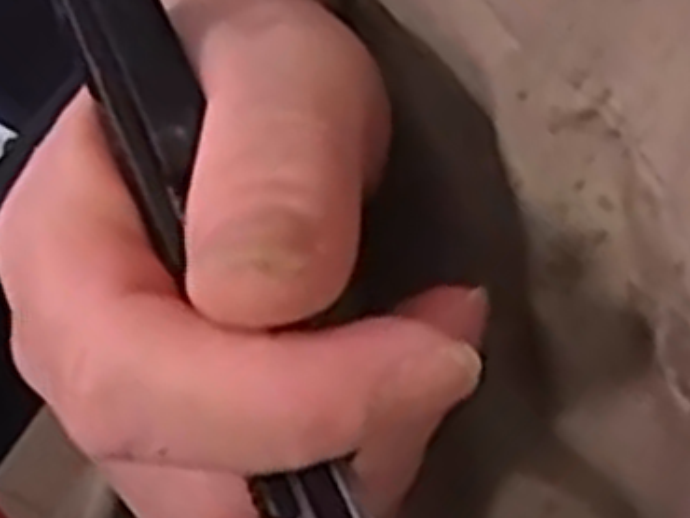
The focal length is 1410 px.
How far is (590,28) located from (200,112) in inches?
2.17

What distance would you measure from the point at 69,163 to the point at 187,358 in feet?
0.157

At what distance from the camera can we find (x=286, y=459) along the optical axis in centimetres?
16.9

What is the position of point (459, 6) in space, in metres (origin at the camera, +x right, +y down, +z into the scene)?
(0.017, -0.037, 0.208)

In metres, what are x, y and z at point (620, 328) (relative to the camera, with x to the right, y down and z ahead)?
(0.041, 0.010, 0.213)

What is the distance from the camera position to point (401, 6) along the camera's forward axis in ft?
0.746

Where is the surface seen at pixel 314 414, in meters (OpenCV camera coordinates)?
(-0.004, 0.018, 0.166)

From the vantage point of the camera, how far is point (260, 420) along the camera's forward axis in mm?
165

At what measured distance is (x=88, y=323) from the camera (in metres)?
0.171

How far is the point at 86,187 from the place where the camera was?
0.197 meters

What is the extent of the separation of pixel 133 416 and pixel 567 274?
3.01 inches

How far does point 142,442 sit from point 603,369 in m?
0.079

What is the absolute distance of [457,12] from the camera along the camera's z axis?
0.684 feet

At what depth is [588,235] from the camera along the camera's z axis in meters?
0.211

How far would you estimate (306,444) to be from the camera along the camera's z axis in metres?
0.168

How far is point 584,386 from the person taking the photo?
218mm

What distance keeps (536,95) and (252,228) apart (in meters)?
0.056
